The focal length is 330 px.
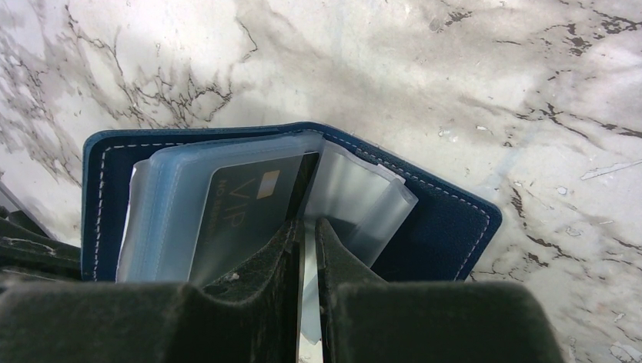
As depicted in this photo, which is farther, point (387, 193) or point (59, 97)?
point (59, 97)

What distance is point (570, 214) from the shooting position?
0.10 metres

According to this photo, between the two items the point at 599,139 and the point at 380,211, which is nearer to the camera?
the point at 599,139

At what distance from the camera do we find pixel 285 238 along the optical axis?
11.5 centimetres

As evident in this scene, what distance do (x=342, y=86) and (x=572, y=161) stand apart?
0.08m

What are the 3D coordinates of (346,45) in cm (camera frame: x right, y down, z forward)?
(1.0, -5.2, 12.7)

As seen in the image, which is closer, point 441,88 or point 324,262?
point 324,262

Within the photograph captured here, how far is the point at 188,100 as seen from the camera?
17.8 centimetres

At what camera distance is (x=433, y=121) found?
4.65 inches

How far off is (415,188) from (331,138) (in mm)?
39

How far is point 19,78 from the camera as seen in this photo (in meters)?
0.27

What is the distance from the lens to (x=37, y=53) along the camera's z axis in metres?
0.25

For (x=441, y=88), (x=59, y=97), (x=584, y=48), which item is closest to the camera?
(x=584, y=48)

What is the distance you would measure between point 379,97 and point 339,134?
2.2 cm

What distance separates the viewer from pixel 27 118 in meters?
0.28

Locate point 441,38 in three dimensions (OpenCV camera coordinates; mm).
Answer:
(40, -47, 110)

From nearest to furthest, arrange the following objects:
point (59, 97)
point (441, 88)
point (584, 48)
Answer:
1. point (584, 48)
2. point (441, 88)
3. point (59, 97)

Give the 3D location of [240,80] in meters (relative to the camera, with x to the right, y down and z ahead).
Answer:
(-0.038, -0.048, 0.157)

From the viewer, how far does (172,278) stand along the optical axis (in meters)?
0.10

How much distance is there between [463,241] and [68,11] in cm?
26.8

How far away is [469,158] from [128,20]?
0.631 feet

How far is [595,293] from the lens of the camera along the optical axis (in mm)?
106
